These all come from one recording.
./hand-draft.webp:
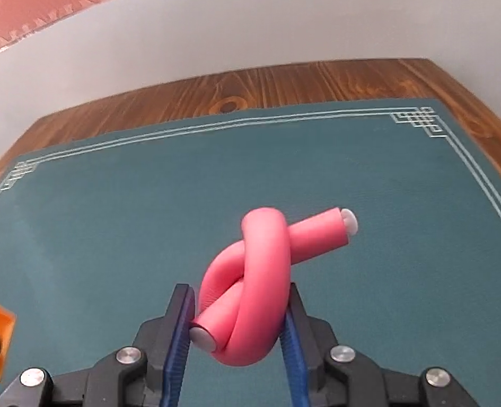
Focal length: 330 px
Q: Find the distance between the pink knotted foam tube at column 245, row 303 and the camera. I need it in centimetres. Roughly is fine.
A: 11
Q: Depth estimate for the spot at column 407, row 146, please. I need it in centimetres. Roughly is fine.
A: 36
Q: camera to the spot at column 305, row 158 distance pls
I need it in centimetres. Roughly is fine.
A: 37
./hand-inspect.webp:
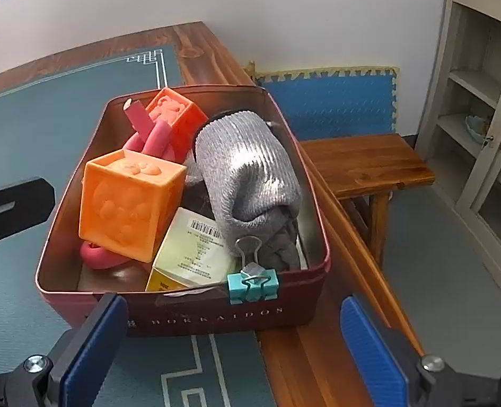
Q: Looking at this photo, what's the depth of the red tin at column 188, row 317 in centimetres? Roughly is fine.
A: 18
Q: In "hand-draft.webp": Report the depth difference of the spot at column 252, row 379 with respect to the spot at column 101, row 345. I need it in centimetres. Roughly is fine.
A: -3
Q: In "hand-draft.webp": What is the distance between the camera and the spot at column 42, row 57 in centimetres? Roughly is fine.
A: 63
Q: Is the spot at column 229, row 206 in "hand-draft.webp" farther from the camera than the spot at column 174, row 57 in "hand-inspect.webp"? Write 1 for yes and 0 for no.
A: 0
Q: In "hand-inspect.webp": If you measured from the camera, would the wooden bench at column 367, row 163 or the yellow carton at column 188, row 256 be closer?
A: yellow carton
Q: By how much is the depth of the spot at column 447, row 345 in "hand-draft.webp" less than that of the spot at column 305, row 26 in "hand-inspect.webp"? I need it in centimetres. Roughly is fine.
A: 76
